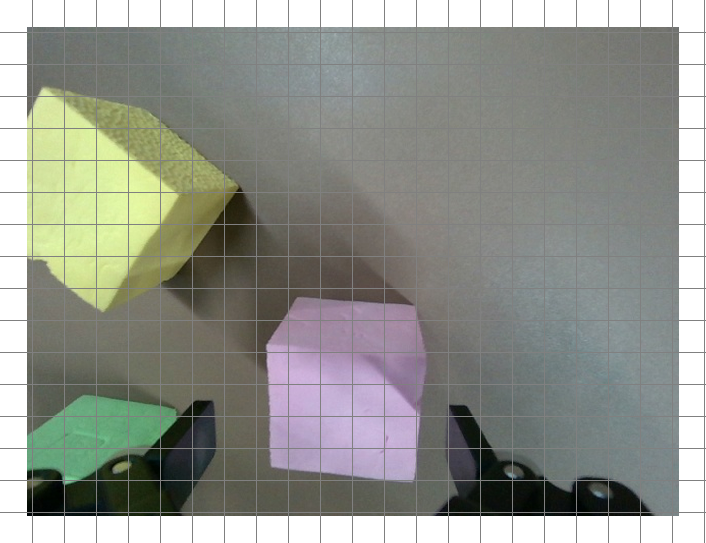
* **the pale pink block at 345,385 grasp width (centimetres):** 6.2
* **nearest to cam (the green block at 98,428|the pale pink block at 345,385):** pale pink block
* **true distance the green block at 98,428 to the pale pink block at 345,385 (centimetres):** 15.4
